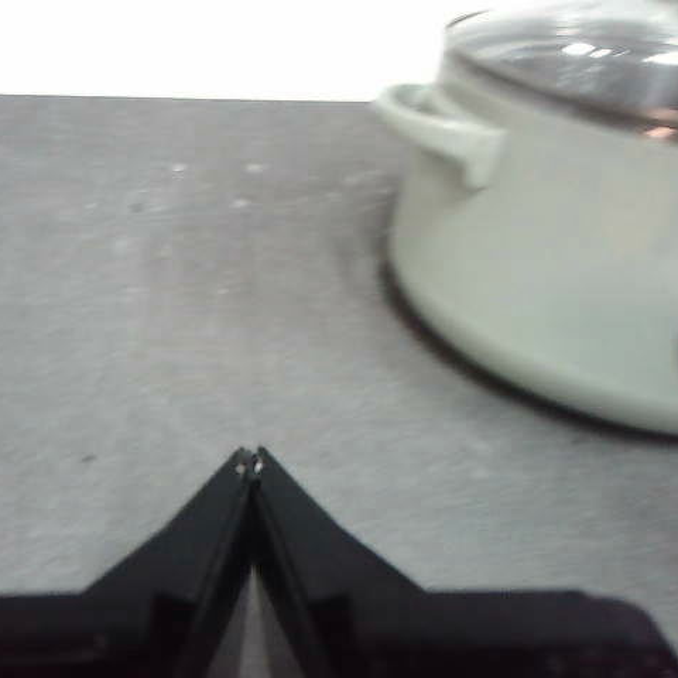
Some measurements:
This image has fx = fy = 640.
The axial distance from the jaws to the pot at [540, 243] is 6 inches.
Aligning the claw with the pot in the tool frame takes 5 inches right and 1 inch up.
